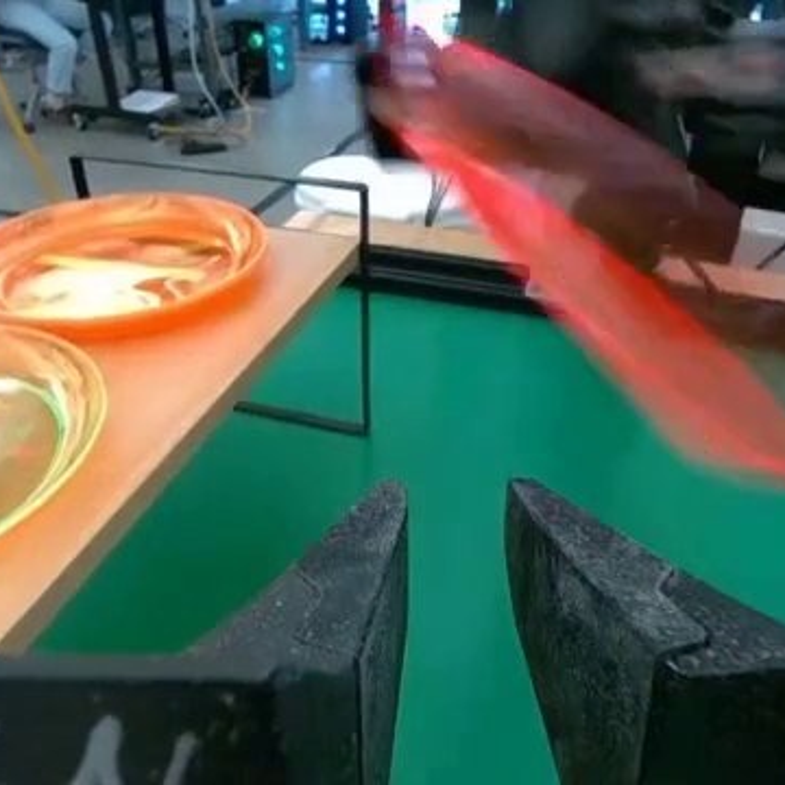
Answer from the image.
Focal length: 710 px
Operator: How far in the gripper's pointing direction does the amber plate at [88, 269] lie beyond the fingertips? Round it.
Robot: approx. 28 centimetres
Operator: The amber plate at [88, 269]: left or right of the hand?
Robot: left
